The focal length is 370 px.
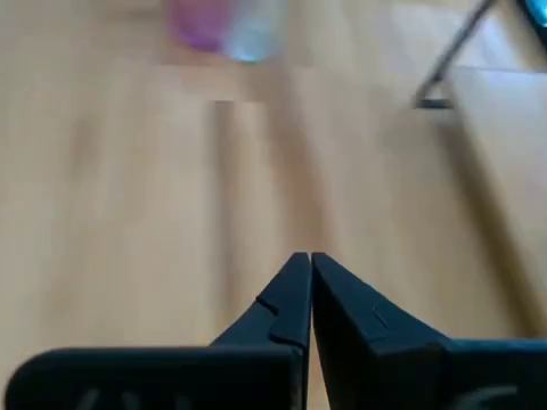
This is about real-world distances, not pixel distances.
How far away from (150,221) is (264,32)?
0.666 feet

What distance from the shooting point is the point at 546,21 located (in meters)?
0.451

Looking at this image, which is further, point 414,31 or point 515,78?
point 414,31

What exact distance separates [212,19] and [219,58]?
0.033 m

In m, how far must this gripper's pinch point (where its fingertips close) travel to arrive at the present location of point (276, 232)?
0.166

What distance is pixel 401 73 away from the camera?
38.3 centimetres

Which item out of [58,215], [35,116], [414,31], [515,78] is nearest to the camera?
[58,215]

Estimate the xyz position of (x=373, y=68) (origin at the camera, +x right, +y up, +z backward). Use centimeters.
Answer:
(10.2, 14.0, -37.8)

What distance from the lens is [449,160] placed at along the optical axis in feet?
1.109

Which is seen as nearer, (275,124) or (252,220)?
(252,220)

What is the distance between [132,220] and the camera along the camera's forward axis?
260 mm

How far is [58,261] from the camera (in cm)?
23.8

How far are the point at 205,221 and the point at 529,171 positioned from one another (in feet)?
0.834

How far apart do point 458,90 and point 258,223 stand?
0.209 meters

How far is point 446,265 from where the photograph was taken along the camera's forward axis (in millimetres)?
286

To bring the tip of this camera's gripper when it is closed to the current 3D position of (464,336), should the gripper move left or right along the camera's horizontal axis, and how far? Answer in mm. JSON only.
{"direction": "right", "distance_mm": 125}

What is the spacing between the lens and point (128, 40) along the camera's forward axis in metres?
0.338

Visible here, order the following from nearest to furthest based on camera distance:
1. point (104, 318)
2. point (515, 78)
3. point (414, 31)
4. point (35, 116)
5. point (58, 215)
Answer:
point (104, 318) < point (58, 215) < point (35, 116) < point (515, 78) < point (414, 31)

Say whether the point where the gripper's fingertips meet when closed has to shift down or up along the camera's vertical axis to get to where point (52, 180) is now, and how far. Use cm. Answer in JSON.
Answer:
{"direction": "up", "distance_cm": 3.6}

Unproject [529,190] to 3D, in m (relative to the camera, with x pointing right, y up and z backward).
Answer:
(0.195, 0.011, -0.278)

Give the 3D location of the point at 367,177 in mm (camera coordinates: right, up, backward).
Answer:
(80, 24, -313)

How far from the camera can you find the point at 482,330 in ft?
0.871

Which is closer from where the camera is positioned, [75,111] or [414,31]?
[75,111]

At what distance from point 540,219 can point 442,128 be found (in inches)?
4.99

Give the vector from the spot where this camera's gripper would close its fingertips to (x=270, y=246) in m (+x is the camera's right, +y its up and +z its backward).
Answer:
(-0.014, -0.011, -0.159)

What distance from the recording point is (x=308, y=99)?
343mm

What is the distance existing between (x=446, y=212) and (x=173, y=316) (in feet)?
0.758
